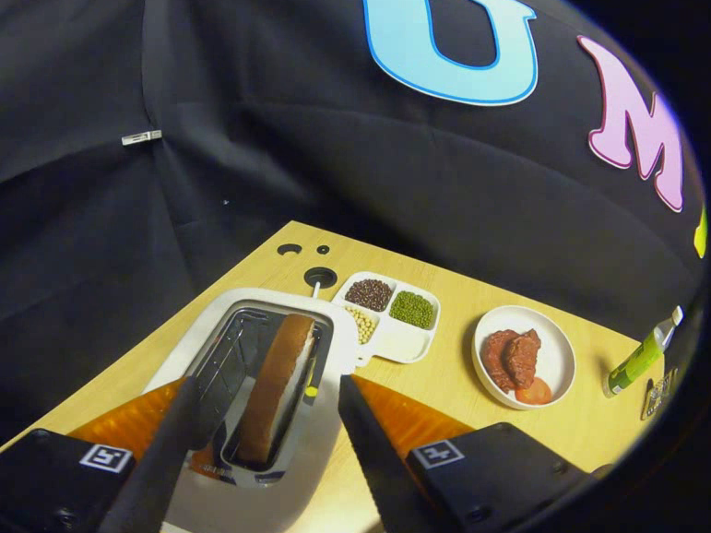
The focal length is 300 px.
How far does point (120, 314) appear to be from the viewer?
0.567 m

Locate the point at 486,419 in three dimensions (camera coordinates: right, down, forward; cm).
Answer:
(18.6, 21.9, 32.0)

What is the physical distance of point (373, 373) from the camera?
0.364 m

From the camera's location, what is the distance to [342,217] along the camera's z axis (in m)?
0.645

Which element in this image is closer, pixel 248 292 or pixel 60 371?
pixel 248 292

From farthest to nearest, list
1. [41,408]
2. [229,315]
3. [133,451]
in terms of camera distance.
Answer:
[41,408] > [229,315] > [133,451]

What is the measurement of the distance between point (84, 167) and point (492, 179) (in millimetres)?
784

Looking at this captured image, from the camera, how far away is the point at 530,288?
22.49 inches

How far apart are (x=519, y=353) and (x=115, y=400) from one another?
535mm

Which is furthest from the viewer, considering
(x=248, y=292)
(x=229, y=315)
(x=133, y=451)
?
(x=248, y=292)

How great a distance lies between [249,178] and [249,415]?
0.653m

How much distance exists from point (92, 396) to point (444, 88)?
728mm

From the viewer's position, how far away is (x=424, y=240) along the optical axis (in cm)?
60.5

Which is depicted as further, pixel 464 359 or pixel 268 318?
pixel 464 359

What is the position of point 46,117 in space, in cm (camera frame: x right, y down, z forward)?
(-52.7, -32.7, 25.6)

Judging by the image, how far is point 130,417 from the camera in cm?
7.8

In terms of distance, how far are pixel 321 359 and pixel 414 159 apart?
0.453m

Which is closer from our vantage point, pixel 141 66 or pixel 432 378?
pixel 432 378

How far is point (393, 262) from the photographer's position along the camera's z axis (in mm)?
573

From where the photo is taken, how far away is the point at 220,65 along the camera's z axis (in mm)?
471

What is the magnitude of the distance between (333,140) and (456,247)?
336 millimetres

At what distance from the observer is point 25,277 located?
0.318 meters

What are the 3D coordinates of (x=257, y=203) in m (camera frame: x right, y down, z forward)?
(-0.232, -0.178, 0.694)
